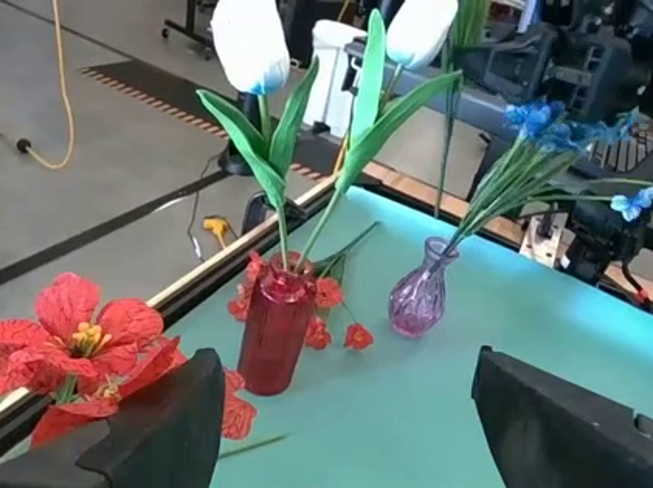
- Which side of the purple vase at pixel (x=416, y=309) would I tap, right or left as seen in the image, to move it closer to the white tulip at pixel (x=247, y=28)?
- right
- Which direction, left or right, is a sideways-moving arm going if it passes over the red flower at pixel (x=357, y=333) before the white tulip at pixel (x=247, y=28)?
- left
